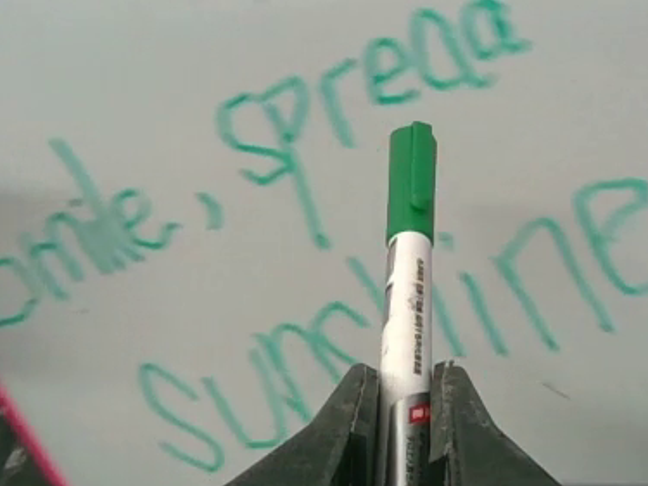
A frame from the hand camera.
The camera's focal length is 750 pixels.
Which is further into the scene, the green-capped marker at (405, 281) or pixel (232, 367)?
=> Pixel (232, 367)
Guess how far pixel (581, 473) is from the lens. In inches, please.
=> 10.6 in
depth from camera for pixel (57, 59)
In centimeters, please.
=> 30.4 cm
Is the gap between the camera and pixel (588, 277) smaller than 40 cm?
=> Yes
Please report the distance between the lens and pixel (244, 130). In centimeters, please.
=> 28.4 cm
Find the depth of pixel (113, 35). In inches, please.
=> 11.6 in
